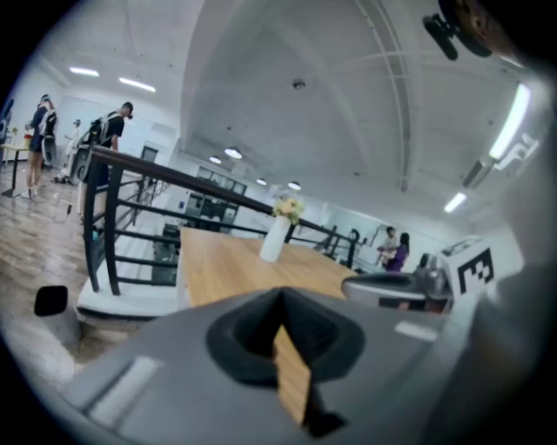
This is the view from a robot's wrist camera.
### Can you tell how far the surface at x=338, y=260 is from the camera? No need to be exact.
Around 2.0 meters

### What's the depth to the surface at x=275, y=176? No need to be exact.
Around 6.5 meters

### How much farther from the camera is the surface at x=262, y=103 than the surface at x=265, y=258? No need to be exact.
Around 1.9 meters

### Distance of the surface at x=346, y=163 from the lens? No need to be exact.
Around 4.1 meters

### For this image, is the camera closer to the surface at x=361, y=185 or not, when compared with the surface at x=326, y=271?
No

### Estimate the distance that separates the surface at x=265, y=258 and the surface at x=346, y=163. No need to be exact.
Around 4.8 meters

